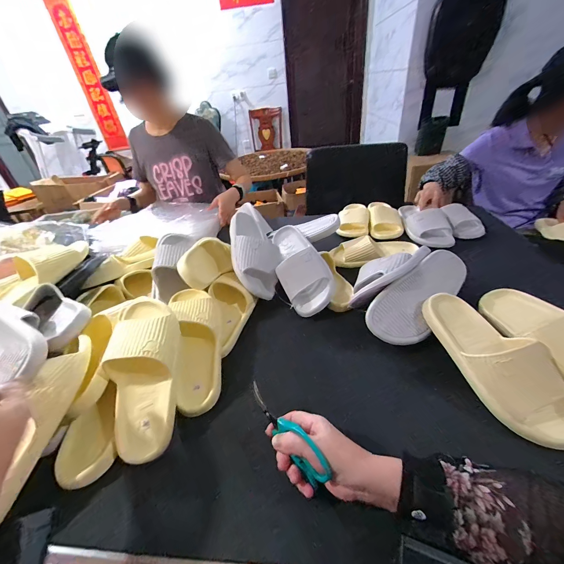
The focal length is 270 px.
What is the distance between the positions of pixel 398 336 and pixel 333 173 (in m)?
1.194

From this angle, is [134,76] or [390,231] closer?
[390,231]

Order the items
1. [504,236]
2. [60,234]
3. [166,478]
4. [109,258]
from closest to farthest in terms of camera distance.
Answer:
1. [166,478]
2. [109,258]
3. [504,236]
4. [60,234]

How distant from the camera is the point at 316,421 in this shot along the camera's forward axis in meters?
0.347

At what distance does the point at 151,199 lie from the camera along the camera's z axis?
1360 mm

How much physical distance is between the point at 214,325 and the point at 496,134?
1.378 metres

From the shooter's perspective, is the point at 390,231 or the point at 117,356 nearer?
the point at 117,356

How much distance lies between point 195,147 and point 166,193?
0.254m

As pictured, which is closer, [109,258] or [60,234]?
[109,258]

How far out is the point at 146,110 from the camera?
1.069m

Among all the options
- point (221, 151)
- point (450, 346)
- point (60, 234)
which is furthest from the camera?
point (221, 151)

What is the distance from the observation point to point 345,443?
12.50 inches

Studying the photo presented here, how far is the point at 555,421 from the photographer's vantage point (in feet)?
1.174

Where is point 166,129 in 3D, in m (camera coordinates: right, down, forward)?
(-0.487, -0.643, 1.134)

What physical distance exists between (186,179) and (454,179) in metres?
1.191

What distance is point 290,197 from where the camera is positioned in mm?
2498

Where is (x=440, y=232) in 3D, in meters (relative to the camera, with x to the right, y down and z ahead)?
(0.476, -0.150, 0.806)

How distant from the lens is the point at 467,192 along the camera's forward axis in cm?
124.4

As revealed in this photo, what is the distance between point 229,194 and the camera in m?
1.097

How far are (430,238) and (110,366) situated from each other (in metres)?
0.850

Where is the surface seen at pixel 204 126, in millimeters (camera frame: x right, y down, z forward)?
(-344, -688, 1192)

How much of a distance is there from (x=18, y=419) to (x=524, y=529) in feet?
1.695

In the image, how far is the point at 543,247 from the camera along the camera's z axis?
0.705m
